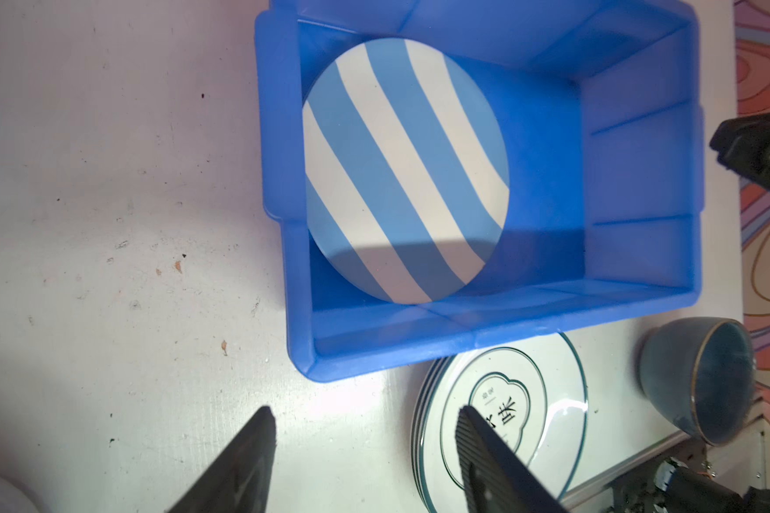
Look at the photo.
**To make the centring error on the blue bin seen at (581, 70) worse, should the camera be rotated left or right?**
left

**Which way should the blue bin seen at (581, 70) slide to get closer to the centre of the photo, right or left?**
left

